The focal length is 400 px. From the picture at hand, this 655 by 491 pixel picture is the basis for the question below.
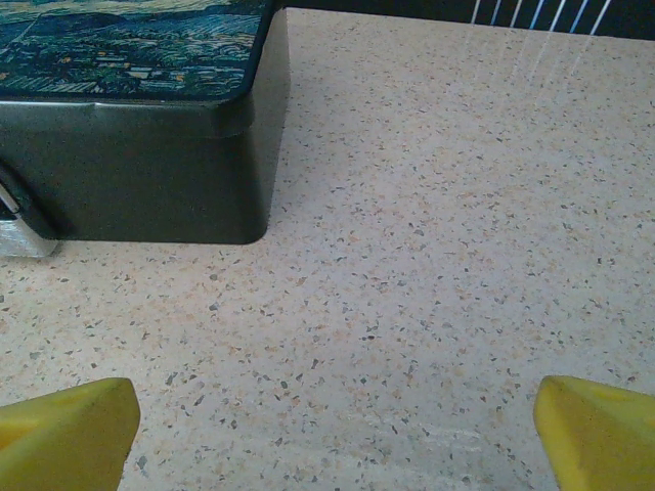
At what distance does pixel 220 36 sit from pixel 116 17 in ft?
0.177

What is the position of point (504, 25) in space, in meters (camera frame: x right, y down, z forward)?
(0.170, -0.218, 0.384)

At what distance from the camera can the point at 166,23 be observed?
0.183 m

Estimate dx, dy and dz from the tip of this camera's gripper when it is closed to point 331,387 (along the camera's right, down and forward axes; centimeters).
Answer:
(-0.1, 2.3, 7.3)

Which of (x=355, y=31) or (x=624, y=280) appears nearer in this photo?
(x=624, y=280)

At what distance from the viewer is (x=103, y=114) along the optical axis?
147 mm

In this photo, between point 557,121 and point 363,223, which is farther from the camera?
point 557,121

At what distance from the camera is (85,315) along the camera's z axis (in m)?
0.185

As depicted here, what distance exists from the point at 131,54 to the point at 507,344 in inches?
8.05

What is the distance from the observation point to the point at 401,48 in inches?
13.83

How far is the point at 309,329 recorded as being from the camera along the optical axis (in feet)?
0.599

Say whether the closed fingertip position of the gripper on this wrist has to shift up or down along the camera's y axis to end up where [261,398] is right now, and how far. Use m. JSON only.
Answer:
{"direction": "down", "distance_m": 0.026}

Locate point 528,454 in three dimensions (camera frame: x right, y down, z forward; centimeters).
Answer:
(7.6, 7.8, 15.2)

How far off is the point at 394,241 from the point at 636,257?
12.9cm

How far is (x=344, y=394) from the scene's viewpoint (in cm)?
16.5

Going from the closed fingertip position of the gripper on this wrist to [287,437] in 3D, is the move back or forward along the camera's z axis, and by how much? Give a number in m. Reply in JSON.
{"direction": "forward", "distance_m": 0.061}

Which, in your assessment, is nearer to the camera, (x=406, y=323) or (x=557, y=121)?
(x=406, y=323)

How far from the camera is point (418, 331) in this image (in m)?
0.183

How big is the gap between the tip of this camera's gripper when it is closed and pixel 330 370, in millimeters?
80

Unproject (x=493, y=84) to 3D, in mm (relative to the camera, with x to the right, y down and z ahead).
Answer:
(131, -132, 317)

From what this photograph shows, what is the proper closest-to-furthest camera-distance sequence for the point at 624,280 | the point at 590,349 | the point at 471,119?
the point at 590,349 < the point at 624,280 < the point at 471,119

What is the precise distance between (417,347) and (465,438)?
4.0 cm

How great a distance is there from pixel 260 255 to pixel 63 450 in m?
0.142

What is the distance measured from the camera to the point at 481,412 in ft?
0.528

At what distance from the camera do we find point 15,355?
172 mm

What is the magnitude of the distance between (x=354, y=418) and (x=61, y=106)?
6.38 inches

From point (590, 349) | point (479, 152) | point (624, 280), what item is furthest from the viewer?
point (479, 152)
